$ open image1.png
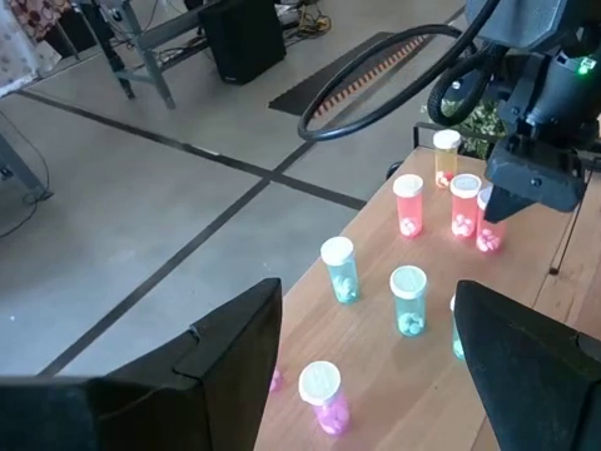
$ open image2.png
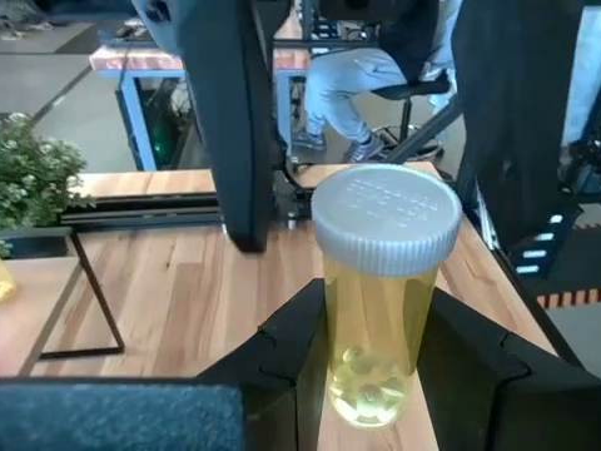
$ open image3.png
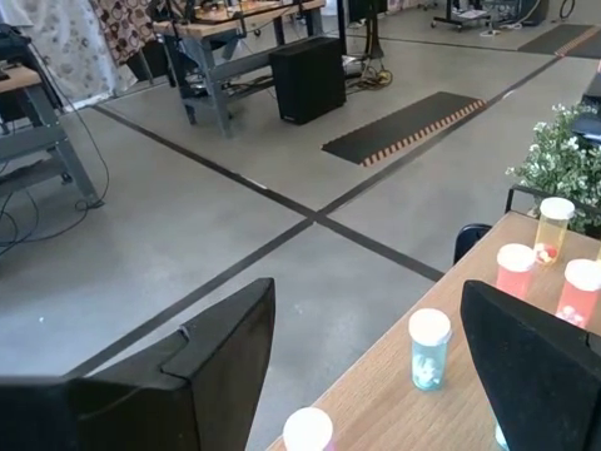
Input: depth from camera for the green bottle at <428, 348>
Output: 0.26 m.
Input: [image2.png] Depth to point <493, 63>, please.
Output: 0.07 m.
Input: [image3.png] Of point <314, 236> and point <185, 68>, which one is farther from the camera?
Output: Point <185, 68>.
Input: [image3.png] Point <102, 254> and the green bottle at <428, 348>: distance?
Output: 2.29 m.
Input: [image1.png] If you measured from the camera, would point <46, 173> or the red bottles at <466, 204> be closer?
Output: The red bottles at <466, 204>.
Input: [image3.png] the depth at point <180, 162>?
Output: 3.06 m.
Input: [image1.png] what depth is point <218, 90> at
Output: 3.32 m.
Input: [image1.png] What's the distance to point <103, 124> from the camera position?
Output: 3.31 m.
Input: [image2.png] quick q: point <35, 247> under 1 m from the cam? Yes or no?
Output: Yes.
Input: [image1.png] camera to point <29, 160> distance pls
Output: 3.08 m.
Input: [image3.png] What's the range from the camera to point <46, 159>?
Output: 2.83 m.
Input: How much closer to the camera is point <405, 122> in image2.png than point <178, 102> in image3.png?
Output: 2.00 m.
